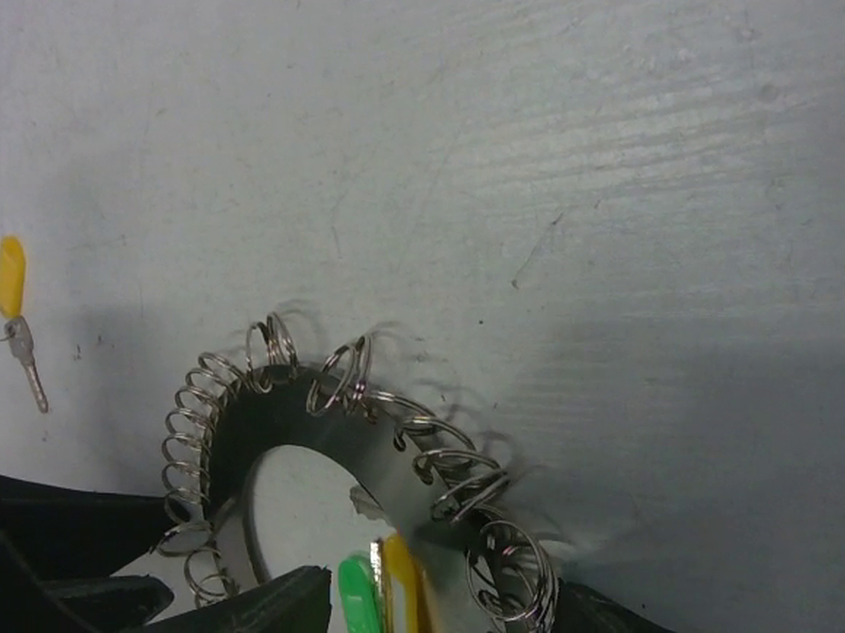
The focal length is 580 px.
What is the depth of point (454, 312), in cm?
14.0
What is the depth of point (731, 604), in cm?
11.9
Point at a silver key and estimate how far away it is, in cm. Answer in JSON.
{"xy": [16, 327], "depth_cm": 29.9}
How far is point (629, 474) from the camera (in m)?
0.12
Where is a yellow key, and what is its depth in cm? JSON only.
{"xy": [10, 269], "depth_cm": 28.6}
